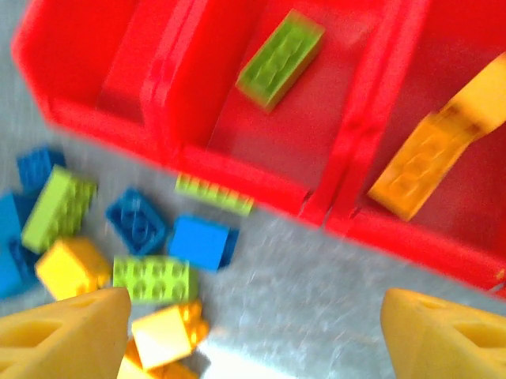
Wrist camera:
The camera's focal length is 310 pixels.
in the photo, does the green brick at (281, 58) have to go down or up to get to the orange brick at (415, 170)?
down
Which way along the image's horizontal axis does the orange brick at (415, 170) need to go to meet the green brick at (281, 58)? Reply with left or right.
left
